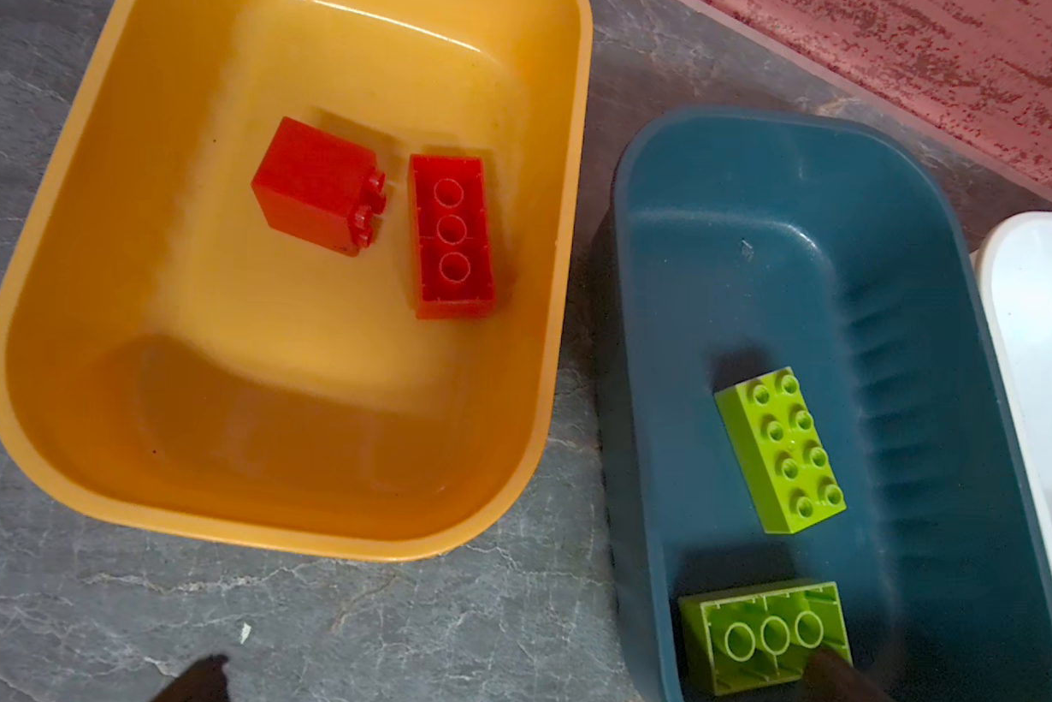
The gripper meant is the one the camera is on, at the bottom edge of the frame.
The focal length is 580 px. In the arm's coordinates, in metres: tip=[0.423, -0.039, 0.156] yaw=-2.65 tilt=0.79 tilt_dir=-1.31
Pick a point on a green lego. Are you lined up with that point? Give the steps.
Green lego: pixel (797, 494)
Where the gripper would land if it went straight down: (427, 608)
Gap right in the image ≈ 0.157 m
Gap up in the image ≈ 0.041 m
Image right, in the arm's axes = (cos(yaw), sin(yaw)) = (cos(-2.65), sin(-2.65)) = (-0.882, -0.472)
Image up, in the arm's axes = (-sin(yaw), cos(yaw)) = (0.472, -0.882)
Move = gap right × image right + gap up × image up = 0.157 × (-0.882, -0.472) + 0.041 × (0.472, -0.882) = (-0.119, -0.110) m
Target = tip + move = (0.423, -0.039) + (-0.119, -0.110) = (0.304, -0.149) m
Length of the move = √((-0.119)² + (-0.110)²) = 0.162 m
Lined up (within 0.02 m)? 0.162 ≥ 0.02, so no
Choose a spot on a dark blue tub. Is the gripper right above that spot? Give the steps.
Dark blue tub: pixel (780, 247)
Where the gripper would land if it went straight down: (427, 608)
Gap right in the image ≈ 0.179 m
Gap up in the image ≈ 0.161 m
Image right, in the arm's axes = (cos(yaw), sin(yaw)) = (cos(-2.65), sin(-2.65)) = (-0.882, -0.472)
Image up, in the arm's axes = (-sin(yaw), cos(yaw)) = (0.472, -0.882)
Move = gap right × image right + gap up × image up = 0.179 × (-0.882, -0.472) + 0.161 × (0.472, -0.882) = (-0.082, -0.226) m
Target = tip + move = (0.423, -0.039) + (-0.082, -0.226) = (0.341, -0.265) m
Length of the move = √((-0.082)² + (-0.226)²) = 0.240 m
Lined up (within 0.02 m)? 0.240 ≥ 0.02, so no
